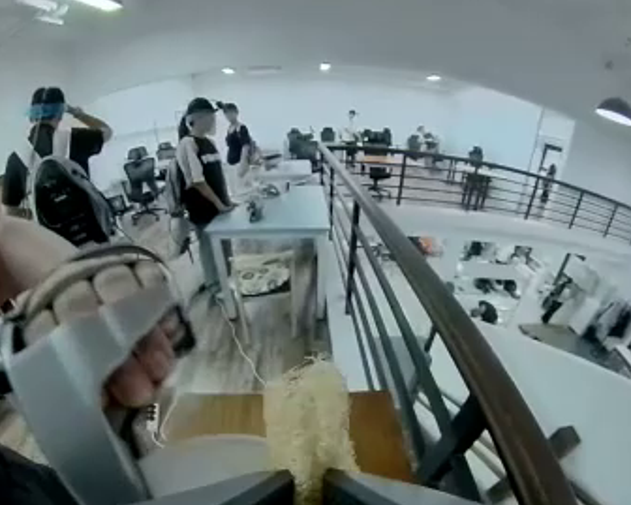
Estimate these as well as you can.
I'm wondering how far point <333, 327> is from the desk at <275, 213>. (Unit: inches) A rough figure will do. Answer in JSON. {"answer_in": 37}
Which of these is closer to the viewer: the scrubber at <312, 419> or the desk at <275, 213>? Answer in JSON. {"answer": "scrubber"}
If I drew a straight line from point <106, 489> to the scrubber at <312, 419>, how long would it be (inches)? A rough figure will do. Answer in JSON. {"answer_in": 3}
Is point <342, 413> further back in the scene than point <91, 398>? Answer in JSON. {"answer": true}
what is the distance from camera to point <457, 457> minus the distance to point <340, 443>
(Unit: inches) A rough figure will do. Answer in JSON. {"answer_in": 15}
Depth order question: does point <106, 489> come after point <353, 312> going away from the camera? Answer in JSON. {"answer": false}
what depth is point <333, 327> at
(Unit: inches) A rough figure will do. Answer in JSON. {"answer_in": 75}
